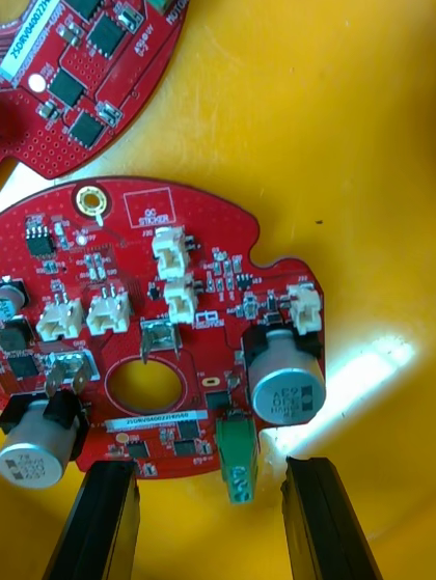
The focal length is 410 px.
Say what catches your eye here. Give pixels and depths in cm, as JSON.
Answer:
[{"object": "green connector", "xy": [236, 460], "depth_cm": 10.3}, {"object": "round red circuit board", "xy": [184, 298], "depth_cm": 8.5}]

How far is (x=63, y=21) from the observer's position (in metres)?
0.078

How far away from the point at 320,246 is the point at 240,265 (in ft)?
0.079

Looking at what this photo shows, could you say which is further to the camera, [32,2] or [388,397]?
[388,397]

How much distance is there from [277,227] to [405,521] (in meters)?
0.104

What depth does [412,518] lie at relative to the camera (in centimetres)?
13.0

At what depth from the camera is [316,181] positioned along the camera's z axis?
9.4cm

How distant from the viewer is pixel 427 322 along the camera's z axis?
0.107 meters

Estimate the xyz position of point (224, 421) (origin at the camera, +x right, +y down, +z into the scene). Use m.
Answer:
(0.002, 0.035, 0.110)

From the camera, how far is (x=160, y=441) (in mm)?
115

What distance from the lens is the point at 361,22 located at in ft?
0.270

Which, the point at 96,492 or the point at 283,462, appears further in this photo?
the point at 283,462

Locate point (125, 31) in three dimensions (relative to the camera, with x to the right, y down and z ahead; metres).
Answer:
(-0.019, -0.052, 0.080)

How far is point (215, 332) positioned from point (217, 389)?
18 millimetres

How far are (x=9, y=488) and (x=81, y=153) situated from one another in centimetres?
10.5

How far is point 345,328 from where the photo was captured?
108mm

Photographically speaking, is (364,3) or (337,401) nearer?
(364,3)

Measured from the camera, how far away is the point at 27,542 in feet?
0.399
